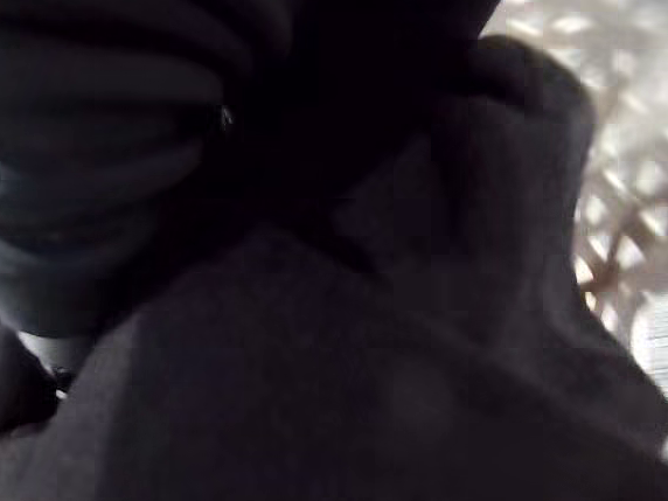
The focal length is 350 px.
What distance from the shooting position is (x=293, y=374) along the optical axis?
0.172 ft

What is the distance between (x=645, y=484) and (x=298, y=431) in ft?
0.158

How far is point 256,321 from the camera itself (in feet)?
0.184

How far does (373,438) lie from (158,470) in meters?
0.029

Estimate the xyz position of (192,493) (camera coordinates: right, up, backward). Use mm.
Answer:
(-18, -31, -43)

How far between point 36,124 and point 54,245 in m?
0.019

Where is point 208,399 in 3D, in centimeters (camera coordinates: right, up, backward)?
(-1.8, -2.2, -4.9)

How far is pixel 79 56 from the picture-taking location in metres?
0.035

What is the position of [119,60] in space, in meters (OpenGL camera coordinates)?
(-0.023, 0.021, -0.038)

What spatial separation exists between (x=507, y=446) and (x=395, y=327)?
0.90 inches

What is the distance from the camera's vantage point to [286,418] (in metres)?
0.049

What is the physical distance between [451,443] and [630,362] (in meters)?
0.054

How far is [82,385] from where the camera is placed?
0.172 ft

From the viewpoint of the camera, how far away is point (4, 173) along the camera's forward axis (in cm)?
3.8

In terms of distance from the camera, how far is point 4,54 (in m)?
0.031

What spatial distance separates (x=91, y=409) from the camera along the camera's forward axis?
1.93 inches

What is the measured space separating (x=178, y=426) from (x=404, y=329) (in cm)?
3.8

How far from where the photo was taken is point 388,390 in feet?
0.175
